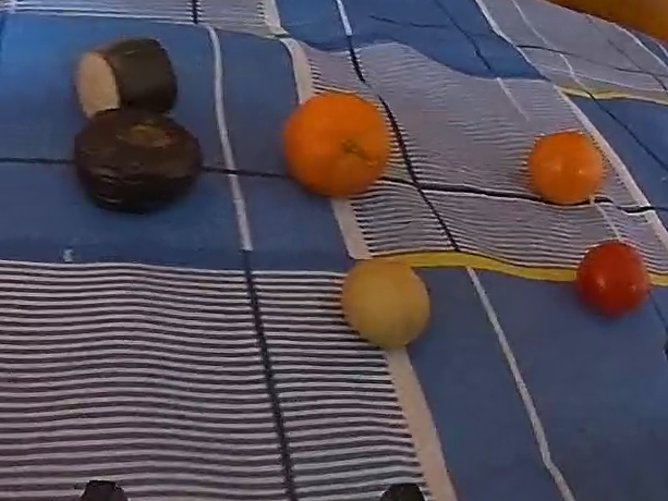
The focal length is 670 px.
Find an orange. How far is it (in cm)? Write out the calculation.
Pixel: (337, 141)
Edges: (282, 144), (390, 144)
Apparent size = 390 - 282 = 108 px
Actual size ~ 3.9 cm
Distance from the camera = focal length * actual size / apparent size = 670 * 3.9 / 108 = 24.2 cm
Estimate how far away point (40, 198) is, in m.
0.216
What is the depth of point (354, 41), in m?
0.323
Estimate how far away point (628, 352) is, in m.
0.218
